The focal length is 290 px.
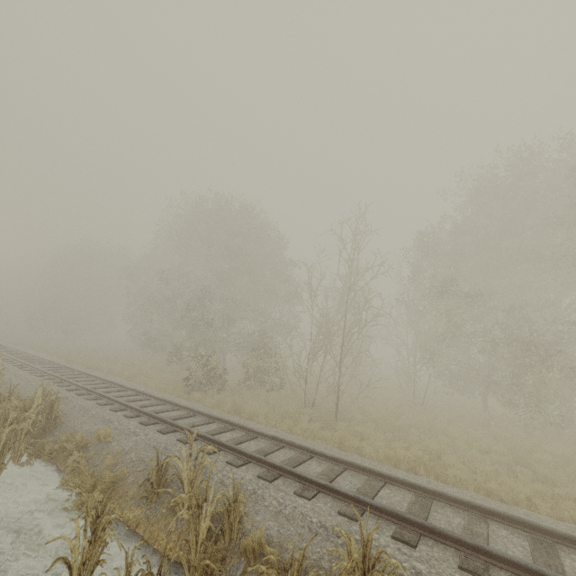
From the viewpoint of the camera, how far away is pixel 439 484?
7469 millimetres

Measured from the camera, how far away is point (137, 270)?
1331 inches

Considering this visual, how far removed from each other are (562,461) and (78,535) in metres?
14.6

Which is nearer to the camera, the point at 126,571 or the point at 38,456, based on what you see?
the point at 126,571

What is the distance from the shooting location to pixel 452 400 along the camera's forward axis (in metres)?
21.7

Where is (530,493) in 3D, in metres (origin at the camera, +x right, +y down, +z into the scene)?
(6.71, 5.69, 7.97)

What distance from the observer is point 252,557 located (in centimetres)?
446

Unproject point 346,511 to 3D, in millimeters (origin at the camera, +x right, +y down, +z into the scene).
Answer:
(1122, 4256, 5480)

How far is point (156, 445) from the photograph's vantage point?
797cm

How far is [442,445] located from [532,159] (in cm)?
1693

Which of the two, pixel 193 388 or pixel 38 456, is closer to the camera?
pixel 38 456

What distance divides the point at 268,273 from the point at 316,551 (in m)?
21.1

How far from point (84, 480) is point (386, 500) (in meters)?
6.74

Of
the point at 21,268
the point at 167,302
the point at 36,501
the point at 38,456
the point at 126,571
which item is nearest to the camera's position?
the point at 126,571

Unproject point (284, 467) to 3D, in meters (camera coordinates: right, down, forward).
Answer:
(-0.07, 4.18, 6.70)

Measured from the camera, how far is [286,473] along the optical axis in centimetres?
668

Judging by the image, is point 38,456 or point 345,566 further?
point 38,456

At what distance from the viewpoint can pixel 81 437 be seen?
316 inches

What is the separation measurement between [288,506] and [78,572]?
11.1 ft

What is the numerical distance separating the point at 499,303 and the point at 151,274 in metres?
34.0

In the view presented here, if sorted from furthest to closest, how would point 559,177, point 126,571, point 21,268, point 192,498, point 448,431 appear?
point 21,268
point 559,177
point 448,431
point 192,498
point 126,571

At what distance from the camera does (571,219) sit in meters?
13.4
